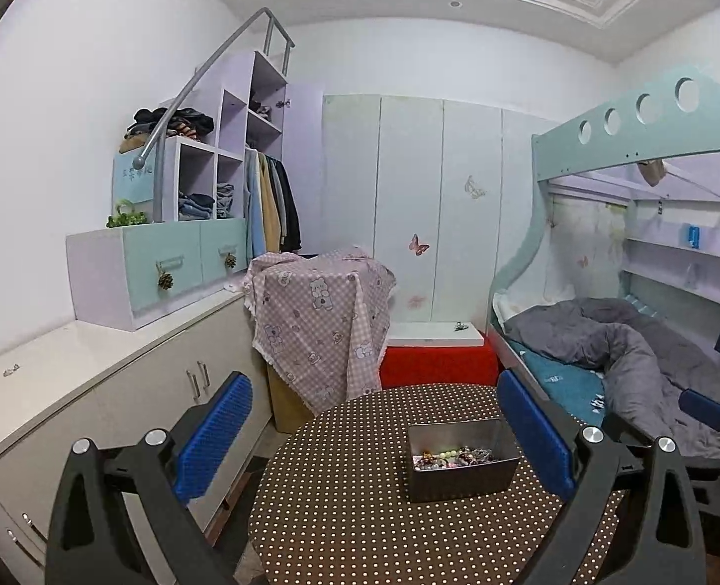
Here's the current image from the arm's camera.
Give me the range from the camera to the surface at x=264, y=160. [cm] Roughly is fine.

136

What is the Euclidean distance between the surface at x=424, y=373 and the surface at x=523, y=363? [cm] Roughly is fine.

56

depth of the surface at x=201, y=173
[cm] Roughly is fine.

105

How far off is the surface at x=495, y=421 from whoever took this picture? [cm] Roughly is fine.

39

